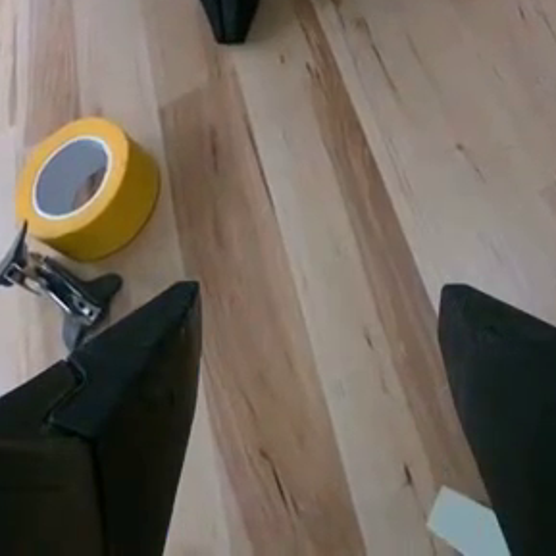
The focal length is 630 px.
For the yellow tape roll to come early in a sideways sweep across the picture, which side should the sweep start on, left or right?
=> left
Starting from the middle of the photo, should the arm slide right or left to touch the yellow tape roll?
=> left
